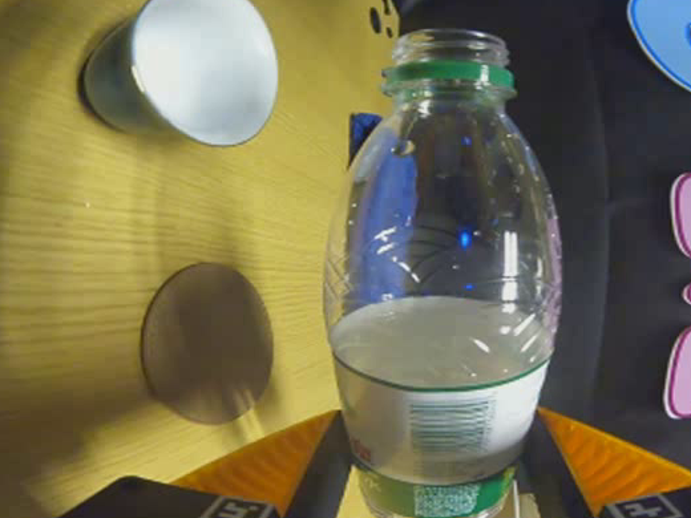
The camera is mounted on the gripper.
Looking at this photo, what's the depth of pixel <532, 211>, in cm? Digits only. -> 8.9
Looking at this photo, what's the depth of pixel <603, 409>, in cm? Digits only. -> 38.1
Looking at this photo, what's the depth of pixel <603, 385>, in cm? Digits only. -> 38.4
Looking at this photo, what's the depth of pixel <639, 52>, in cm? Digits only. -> 35.3
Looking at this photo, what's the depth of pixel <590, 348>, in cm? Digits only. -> 39.7
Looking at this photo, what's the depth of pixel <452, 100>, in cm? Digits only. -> 9.1
